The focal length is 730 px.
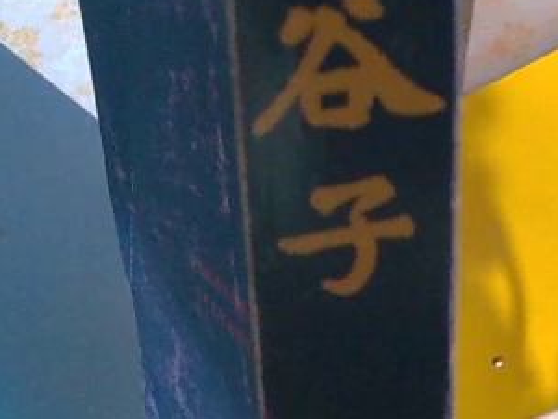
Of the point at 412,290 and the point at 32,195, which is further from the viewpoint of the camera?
the point at 32,195

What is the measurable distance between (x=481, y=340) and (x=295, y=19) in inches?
14.94

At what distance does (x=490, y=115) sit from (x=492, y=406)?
177mm

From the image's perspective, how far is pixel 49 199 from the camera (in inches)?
12.04

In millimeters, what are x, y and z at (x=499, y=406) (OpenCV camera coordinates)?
(119, 107, 376)

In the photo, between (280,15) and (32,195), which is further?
(32,195)

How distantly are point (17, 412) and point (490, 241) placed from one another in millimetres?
277

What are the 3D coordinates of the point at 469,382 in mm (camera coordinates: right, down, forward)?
(106, 96, 388)

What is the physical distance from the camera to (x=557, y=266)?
0.390 metres

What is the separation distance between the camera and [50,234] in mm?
294

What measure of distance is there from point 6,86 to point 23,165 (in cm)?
4.0

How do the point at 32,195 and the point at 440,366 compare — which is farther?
the point at 32,195

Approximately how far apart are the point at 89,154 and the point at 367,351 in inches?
12.90

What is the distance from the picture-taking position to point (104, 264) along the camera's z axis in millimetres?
320

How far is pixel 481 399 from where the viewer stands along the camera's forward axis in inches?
15.05

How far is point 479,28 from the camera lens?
71.1 cm

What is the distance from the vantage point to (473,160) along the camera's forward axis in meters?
0.435

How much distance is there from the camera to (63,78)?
0.626 m

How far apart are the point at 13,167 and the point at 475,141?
26.5 centimetres

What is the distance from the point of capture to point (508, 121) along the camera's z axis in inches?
17.12

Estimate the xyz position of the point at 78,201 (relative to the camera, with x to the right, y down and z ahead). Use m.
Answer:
(-0.085, -0.003, 0.327)
